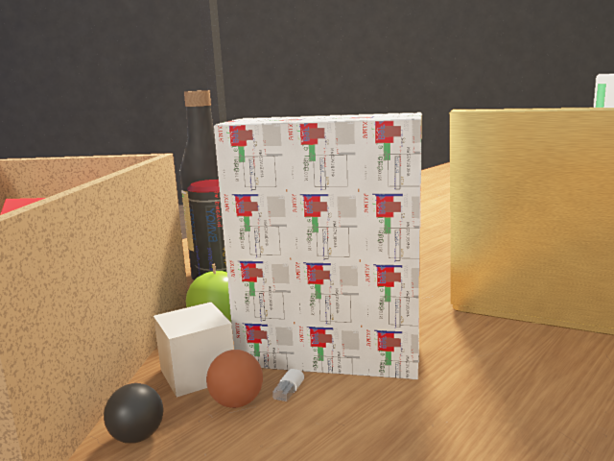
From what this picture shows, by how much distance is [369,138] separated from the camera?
1.287ft

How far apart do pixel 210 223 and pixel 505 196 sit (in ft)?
0.97

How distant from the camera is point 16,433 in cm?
30.9

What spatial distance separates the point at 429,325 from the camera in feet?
1.74

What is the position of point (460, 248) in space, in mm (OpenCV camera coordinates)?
(150, 17, 529)

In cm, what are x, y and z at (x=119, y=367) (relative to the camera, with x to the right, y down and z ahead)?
(-15.2, 11.1, 43.7)

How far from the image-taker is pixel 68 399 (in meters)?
0.36

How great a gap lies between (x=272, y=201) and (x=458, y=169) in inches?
7.40

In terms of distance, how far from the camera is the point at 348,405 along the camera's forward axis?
40.6cm

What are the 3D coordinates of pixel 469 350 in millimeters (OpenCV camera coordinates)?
(144, 106, 480)

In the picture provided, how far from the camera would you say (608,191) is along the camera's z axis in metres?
0.45

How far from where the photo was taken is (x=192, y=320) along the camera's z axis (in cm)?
44.6

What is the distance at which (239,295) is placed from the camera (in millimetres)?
450

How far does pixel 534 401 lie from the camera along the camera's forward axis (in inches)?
15.77

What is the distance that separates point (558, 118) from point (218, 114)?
6.199ft

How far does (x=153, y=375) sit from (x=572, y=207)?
1.276 ft

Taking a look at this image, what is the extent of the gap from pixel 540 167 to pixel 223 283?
1.008ft
